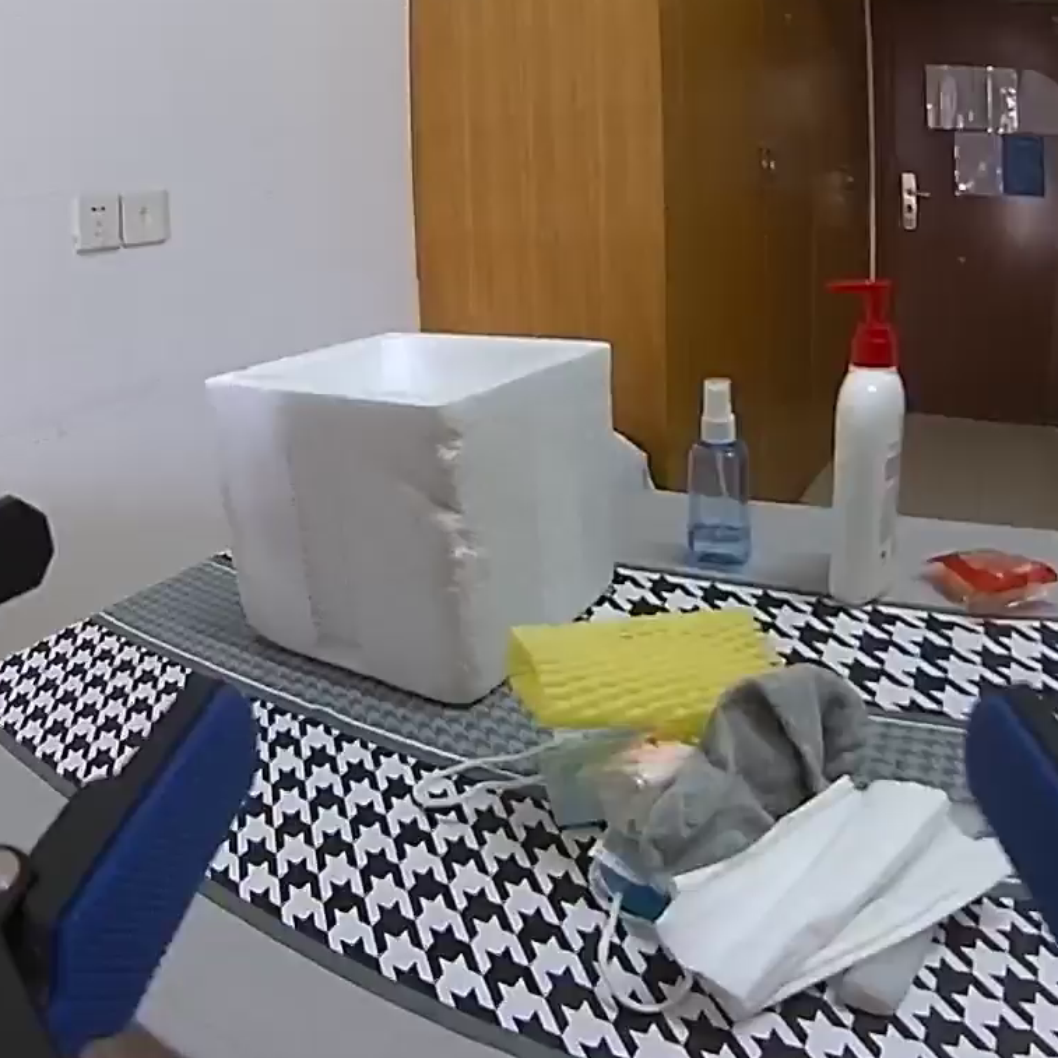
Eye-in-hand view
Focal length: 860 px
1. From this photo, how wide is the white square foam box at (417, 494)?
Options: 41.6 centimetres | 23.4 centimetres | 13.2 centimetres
23.4 centimetres
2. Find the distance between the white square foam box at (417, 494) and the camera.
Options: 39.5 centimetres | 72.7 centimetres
39.5 centimetres
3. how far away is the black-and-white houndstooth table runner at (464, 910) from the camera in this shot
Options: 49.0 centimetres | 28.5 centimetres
28.5 centimetres
